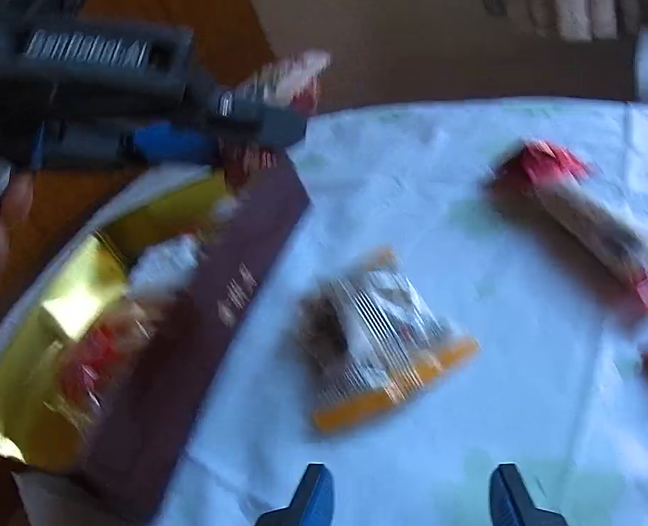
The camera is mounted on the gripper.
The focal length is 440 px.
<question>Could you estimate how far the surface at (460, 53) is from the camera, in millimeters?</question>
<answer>I'd estimate 1274 millimeters.</answer>
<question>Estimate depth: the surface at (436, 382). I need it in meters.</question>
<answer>Depth: 0.179 meters.</answer>
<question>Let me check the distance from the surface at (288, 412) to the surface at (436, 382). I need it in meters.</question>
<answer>About 0.071 meters, straight-line.</answer>
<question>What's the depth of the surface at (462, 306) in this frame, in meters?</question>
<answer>Roughly 0.210 meters from the viewpoint.</answer>
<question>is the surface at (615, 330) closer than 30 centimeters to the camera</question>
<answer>yep</answer>
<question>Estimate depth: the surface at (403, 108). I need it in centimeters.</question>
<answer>Estimated at 48.4 centimeters.</answer>
